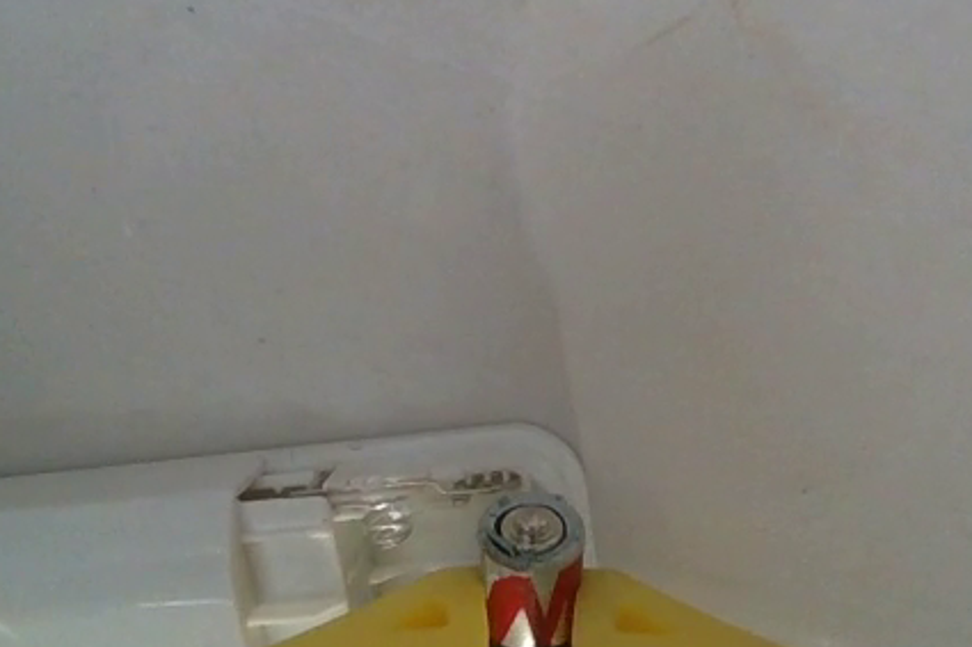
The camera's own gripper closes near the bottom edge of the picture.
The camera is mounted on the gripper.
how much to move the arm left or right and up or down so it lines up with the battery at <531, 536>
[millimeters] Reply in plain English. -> Go 1mm left and 14mm up.
